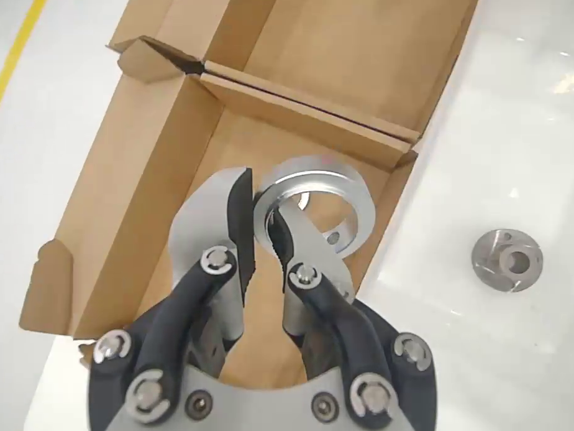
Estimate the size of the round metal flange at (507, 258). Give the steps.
Real size: about 5.5 cm
Opposite edges: (507, 229), (507, 291)
Apparent size = 291 - 229 = 62 px
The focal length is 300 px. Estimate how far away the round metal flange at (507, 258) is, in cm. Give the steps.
Depth = focal length * real size / apparent size = 300 * 5.5 / 62 = 26.6 cm
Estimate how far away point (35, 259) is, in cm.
128.6
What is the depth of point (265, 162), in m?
0.331
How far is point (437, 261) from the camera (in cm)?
27.8
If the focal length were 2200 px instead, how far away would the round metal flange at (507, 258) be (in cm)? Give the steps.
Depth = focal length * real size / apparent size = 2200 * 5.5 / 62 = 195.2 cm
